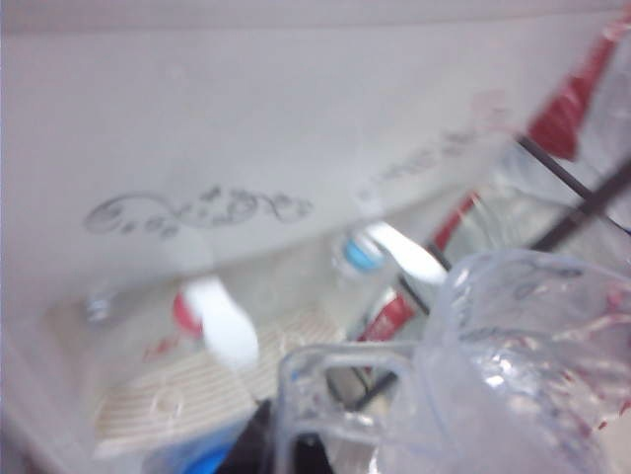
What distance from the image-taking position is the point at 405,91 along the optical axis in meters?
0.17

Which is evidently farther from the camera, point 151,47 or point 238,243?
point 238,243

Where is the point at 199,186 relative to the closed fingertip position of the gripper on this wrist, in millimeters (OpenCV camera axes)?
(-34, -56, 61)

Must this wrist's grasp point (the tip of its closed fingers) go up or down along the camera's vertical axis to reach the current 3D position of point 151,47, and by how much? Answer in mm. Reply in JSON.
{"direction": "up", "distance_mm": 84}

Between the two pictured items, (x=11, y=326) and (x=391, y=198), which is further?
(x=391, y=198)

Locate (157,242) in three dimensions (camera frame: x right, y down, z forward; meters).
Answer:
(-0.063, 0.002, 0.169)

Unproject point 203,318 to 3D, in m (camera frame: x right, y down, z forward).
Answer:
(-0.054, 0.036, 0.199)

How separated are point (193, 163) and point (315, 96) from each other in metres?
0.05

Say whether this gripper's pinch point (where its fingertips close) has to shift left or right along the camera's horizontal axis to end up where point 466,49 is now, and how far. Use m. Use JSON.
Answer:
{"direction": "right", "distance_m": 0.064}

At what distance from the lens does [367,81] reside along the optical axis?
157mm

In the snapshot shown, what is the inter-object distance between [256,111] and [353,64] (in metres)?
0.04

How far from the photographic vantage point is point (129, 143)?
0.419 ft

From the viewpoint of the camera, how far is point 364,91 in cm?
16.1

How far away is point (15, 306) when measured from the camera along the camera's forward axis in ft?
0.52

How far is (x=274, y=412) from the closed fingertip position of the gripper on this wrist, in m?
0.007

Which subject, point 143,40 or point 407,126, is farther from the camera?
point 407,126

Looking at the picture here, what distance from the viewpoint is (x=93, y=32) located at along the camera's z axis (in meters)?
0.10

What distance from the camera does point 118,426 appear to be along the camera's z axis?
14.16 inches

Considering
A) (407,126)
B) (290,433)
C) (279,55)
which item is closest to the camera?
(290,433)

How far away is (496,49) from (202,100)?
125mm

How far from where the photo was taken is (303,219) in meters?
0.21

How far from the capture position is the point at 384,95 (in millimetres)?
169

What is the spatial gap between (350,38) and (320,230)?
0.354 feet

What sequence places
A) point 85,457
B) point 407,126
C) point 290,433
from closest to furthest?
point 290,433 < point 407,126 < point 85,457

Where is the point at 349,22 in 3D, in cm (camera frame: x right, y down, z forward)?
(0.8, -6.4, 13.3)

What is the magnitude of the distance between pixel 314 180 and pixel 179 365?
0.891 ft

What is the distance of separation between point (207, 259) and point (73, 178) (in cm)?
7.5
